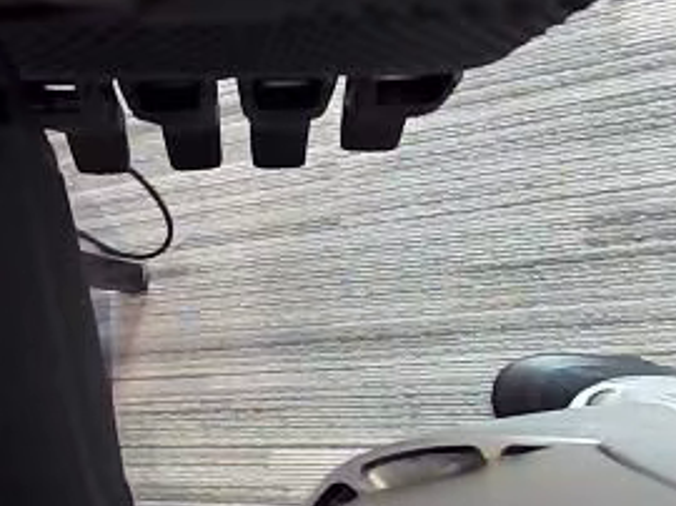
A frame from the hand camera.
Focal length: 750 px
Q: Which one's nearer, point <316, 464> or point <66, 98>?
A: Point <66, 98> is in front.
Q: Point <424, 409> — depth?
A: 23.6 inches, roughly.
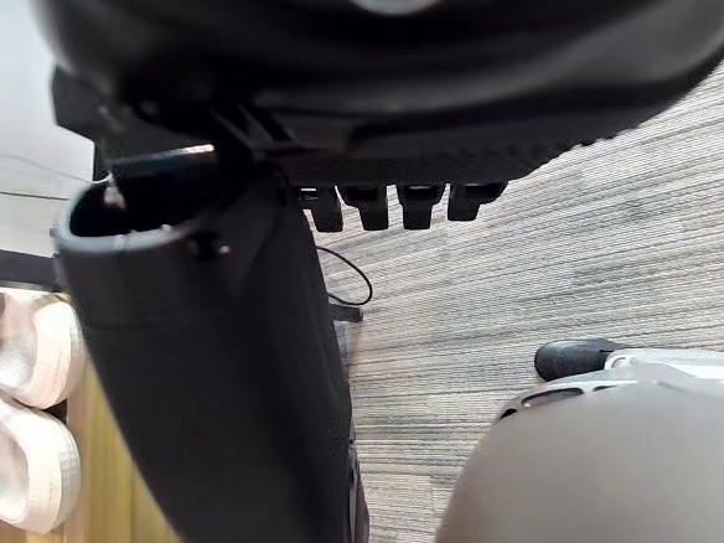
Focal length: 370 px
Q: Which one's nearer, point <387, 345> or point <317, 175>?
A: Point <317, 175> is in front.
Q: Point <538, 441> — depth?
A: 3.9 inches, roughly.
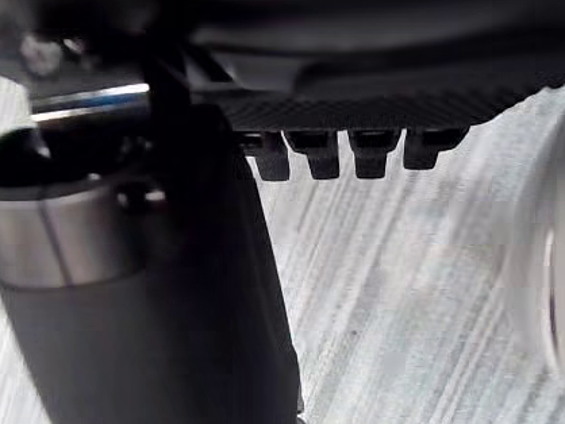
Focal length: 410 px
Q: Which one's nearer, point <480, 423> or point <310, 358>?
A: Point <480, 423> is in front.
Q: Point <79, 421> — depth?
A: 1.7 inches, roughly.
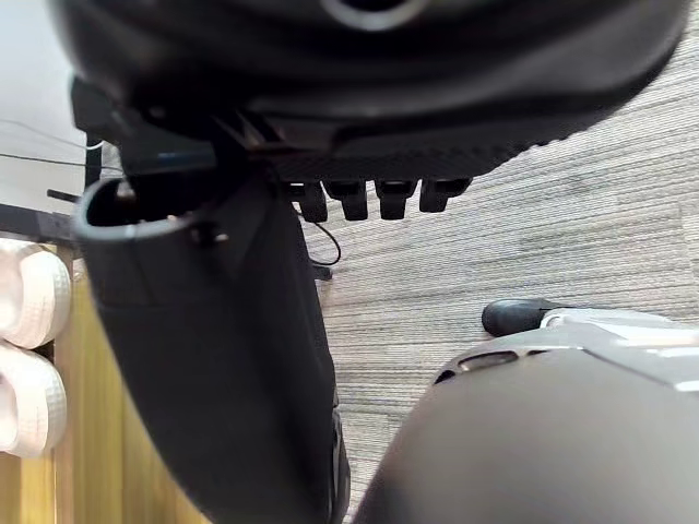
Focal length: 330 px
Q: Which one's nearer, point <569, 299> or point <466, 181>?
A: Point <466, 181> is in front.
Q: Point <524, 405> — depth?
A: 3.4 inches, roughly.
